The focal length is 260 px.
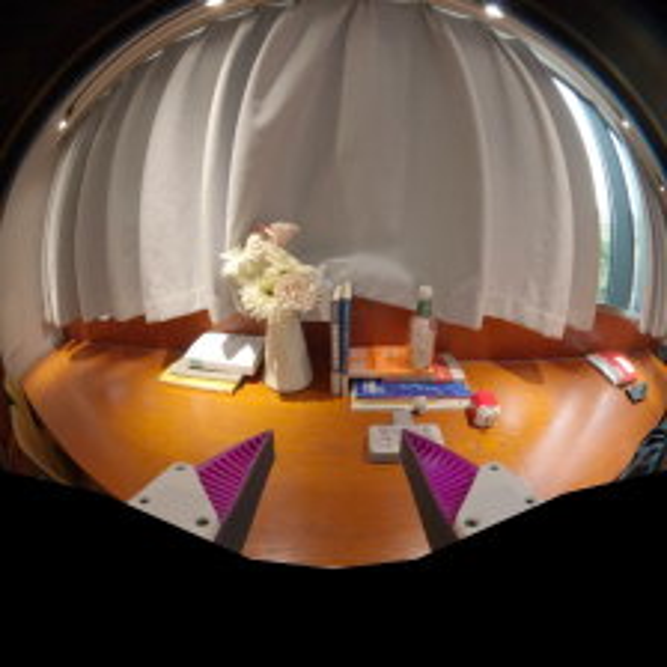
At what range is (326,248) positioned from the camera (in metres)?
0.68

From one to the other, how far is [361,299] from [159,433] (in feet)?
2.03

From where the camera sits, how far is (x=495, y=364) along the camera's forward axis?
0.71 m

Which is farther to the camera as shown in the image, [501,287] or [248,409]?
[501,287]

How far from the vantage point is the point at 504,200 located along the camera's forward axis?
540mm

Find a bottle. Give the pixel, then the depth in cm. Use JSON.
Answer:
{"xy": [421, 323], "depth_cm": 56.4}

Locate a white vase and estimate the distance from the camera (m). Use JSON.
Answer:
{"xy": [290, 352], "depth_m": 0.612}

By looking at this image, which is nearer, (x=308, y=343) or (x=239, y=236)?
(x=239, y=236)

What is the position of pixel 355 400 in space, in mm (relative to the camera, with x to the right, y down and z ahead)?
(49, 152, 572)

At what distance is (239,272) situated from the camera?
0.51 metres

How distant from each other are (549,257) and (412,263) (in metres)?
0.40

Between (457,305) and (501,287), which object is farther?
(501,287)

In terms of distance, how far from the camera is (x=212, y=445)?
1.481ft

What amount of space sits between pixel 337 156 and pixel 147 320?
69.8 centimetres

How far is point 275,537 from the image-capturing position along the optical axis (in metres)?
0.28

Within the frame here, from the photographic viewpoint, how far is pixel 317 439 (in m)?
0.48

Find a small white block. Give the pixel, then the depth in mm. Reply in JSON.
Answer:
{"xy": [385, 442], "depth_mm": 429}

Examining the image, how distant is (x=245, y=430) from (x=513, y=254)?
814mm

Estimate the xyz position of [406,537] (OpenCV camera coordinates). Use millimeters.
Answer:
(104, 294, 274)

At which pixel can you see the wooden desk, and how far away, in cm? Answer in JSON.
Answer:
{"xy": [299, 492], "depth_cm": 36.3}

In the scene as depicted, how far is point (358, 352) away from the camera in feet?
2.31
